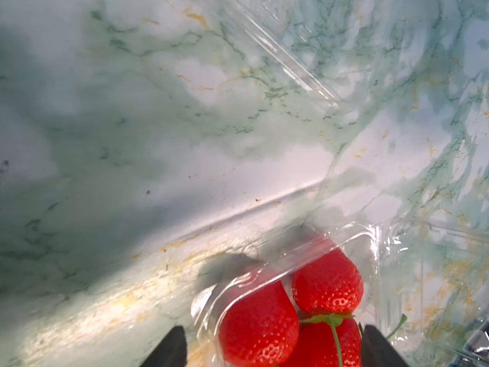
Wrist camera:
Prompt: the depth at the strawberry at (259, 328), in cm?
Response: The depth is 13.4 centimetres.

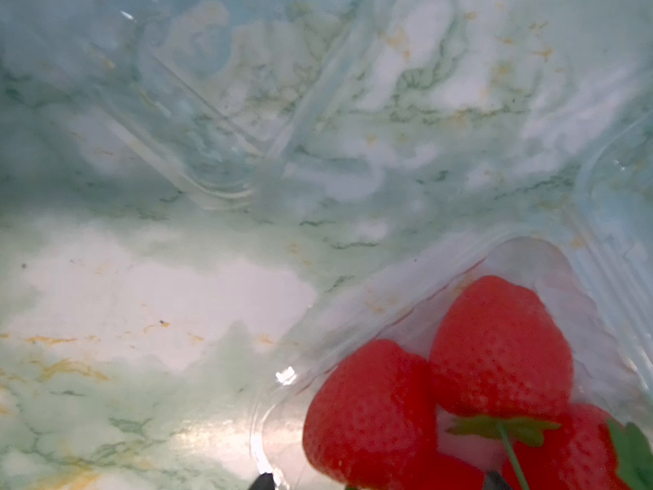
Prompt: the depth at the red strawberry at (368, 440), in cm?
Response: The depth is 9.9 centimetres.

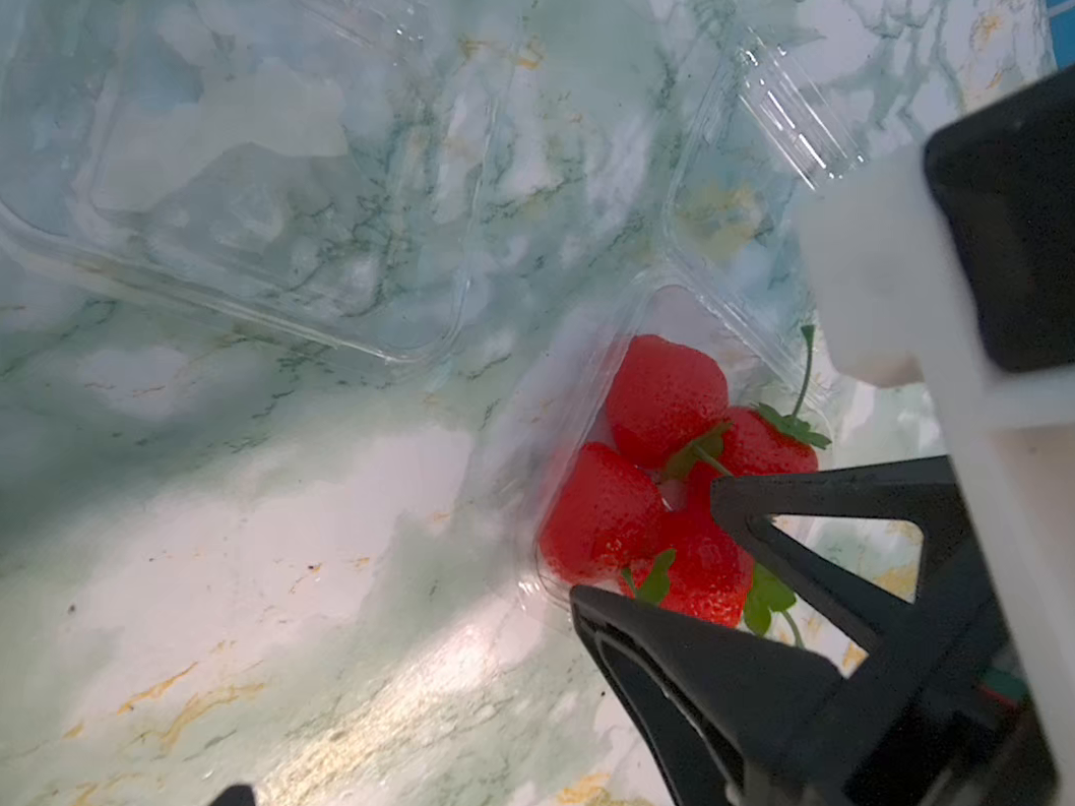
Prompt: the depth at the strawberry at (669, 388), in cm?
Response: The depth is 21.2 centimetres.

